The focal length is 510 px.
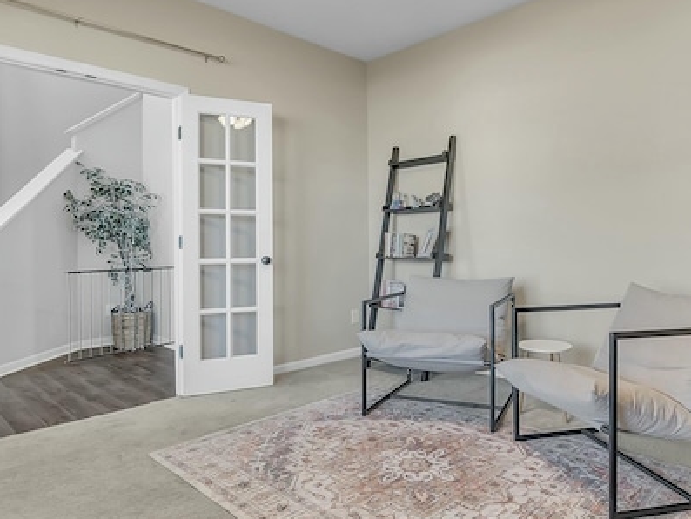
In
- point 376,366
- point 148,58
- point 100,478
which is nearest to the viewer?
point 100,478

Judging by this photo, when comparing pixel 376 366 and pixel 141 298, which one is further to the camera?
pixel 141 298

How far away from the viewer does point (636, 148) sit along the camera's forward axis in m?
2.95

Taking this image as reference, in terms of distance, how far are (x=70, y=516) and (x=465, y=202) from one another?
304cm

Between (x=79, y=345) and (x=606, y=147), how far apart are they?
16.5 feet

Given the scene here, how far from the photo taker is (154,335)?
571 centimetres

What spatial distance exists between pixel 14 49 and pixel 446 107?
2762 mm

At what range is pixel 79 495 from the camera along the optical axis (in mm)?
2193

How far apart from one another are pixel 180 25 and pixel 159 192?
2621mm

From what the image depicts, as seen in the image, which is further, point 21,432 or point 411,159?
point 411,159

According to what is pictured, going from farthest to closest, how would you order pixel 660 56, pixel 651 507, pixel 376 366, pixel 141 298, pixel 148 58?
pixel 141 298
pixel 376 366
pixel 148 58
pixel 660 56
pixel 651 507

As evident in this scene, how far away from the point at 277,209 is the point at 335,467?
235cm

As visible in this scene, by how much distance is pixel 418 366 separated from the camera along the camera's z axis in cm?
290

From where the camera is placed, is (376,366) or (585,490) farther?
(376,366)

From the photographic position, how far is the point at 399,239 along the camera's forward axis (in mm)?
4199

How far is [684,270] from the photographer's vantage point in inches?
107

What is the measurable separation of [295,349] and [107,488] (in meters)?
2.11

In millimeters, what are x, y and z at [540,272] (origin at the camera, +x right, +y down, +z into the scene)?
(1353, 91, 3417)

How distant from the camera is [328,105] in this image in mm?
4456

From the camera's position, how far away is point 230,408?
10.7 feet

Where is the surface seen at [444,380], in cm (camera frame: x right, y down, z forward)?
(75, 90, 375)

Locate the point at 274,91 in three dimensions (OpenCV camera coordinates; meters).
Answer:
(-0.53, -1.30, 4.13)

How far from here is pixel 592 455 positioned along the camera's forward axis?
2.27 metres
